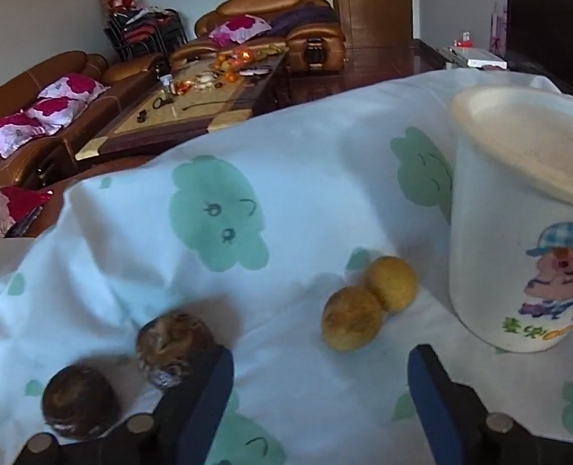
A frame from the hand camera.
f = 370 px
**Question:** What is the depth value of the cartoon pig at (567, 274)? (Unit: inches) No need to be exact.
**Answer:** 4

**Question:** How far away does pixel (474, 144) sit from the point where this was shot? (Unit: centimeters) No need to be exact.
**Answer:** 10

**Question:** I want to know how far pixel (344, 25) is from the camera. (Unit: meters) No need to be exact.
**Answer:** 3.62

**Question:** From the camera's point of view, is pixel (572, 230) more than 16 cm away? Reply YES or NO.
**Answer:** NO.

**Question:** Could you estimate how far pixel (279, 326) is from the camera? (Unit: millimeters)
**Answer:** 172

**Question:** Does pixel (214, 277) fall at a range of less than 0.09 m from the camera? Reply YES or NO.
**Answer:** NO.

